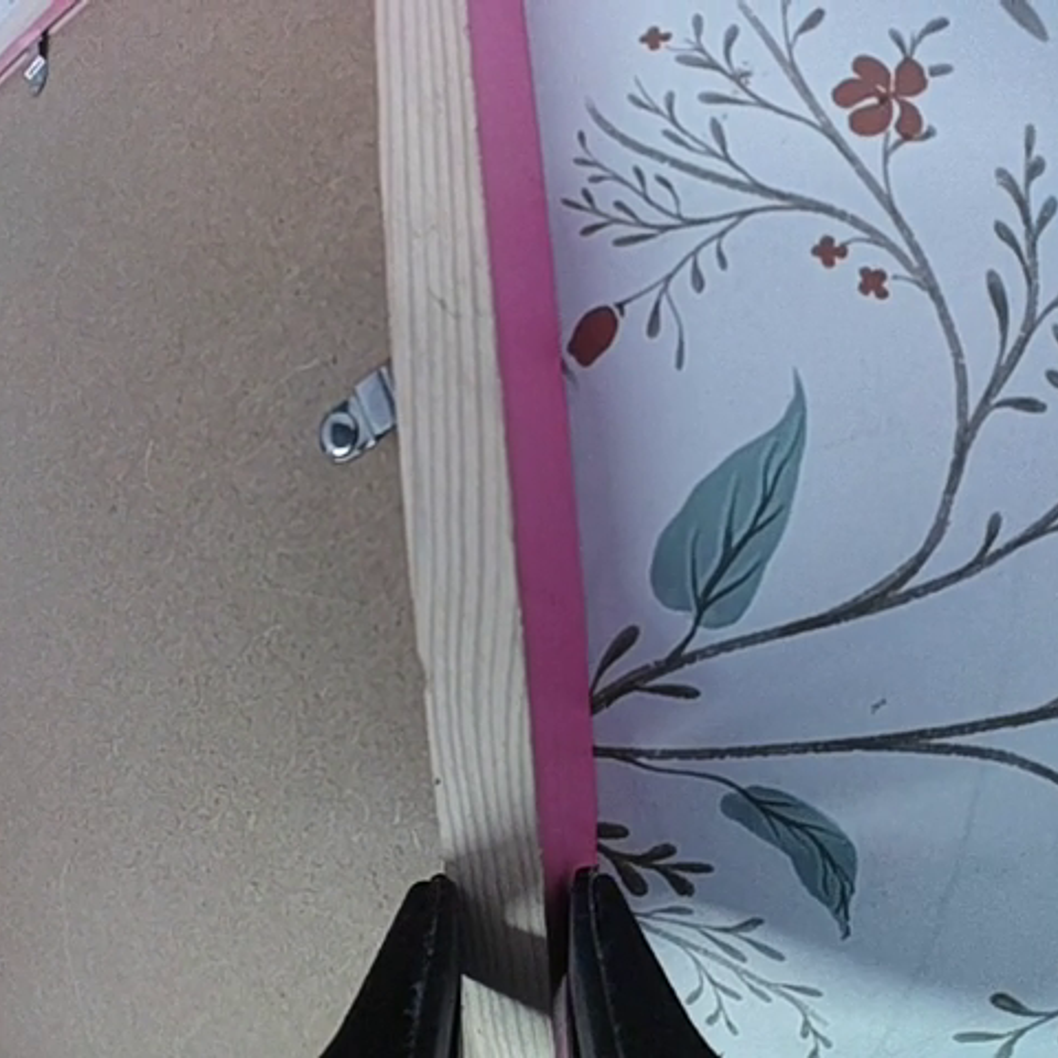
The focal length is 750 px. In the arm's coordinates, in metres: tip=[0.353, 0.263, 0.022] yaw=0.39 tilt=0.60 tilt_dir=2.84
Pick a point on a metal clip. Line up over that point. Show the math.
Metal clip: pixel (364, 417)
Going straight down, the gripper lands at: (555, 866)
Gap right in the image: about -0.028 m
Gap up in the image: about 0.068 m
Image right, in the arm's axes = (cos(yaw), sin(yaw)) = (cos(0.39), sin(0.39)) = (0.925, 0.380)
Image up, in the arm's axes = (-sin(yaw), cos(yaw)) = (-0.380, 0.925)
Move = gap right * image right + gap up * image up = -0.028 * (0.925, 0.380) + 0.068 * (-0.380, 0.925) = (-0.052, 0.052) m
Goal = tip + move = (0.353, 0.263) + (-0.052, 0.052) = (0.301, 0.315) m
Length of the move = sqrt((-0.052)^2 + 0.052^2) = 0.074 m
Lined up already (within 0.02 m)? 0.074 >= 0.02, so no
